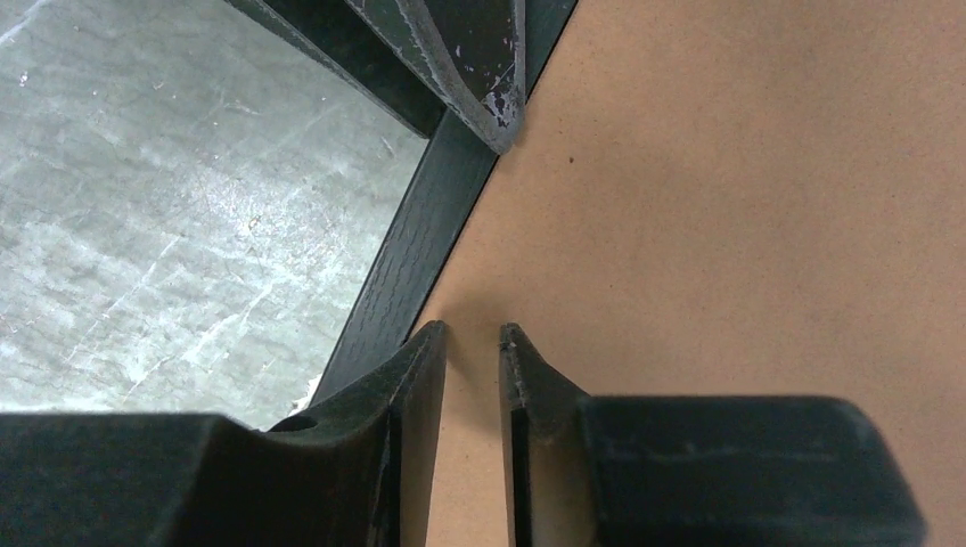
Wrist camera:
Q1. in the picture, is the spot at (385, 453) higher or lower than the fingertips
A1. In the picture, the spot at (385, 453) appears lower than the fingertips.

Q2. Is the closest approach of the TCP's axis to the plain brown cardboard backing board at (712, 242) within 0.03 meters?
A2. Nope

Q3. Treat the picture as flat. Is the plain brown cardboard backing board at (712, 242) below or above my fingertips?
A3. In the picture, the plain brown cardboard backing board at (712, 242) is above the fingertips.

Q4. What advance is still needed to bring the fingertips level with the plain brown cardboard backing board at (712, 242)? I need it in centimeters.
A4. Around 2.2 centimeters to go.

